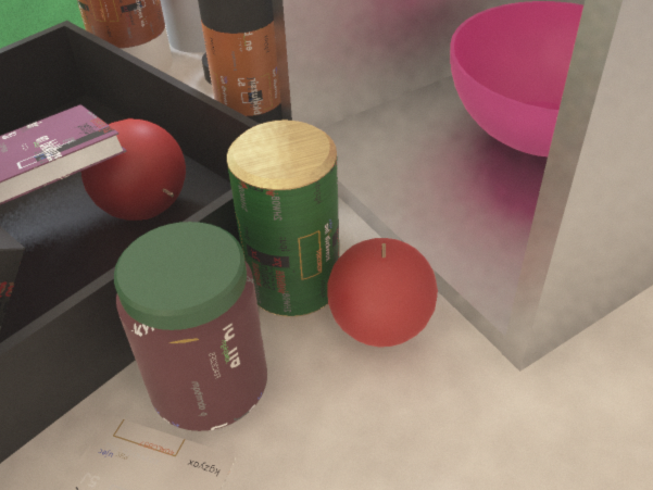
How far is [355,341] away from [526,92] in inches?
12.01

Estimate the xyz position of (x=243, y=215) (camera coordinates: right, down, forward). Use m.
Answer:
(-0.050, -0.018, 0.429)

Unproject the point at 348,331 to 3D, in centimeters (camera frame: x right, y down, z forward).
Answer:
(1.4, 5.5, 44.4)

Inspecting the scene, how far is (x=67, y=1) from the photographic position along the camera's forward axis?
1102 millimetres

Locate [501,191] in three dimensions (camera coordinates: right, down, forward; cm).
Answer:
(13.7, -4.2, 54.6)

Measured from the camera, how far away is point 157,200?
524 mm

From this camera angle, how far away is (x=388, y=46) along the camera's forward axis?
0.600 metres

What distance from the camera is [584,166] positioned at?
1.097ft

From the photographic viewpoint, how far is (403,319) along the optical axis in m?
0.426

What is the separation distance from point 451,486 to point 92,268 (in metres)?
0.297

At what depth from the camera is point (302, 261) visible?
444 millimetres

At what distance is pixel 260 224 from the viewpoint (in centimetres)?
42.4

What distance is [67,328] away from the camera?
0.405 m

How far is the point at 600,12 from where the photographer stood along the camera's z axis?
0.283m
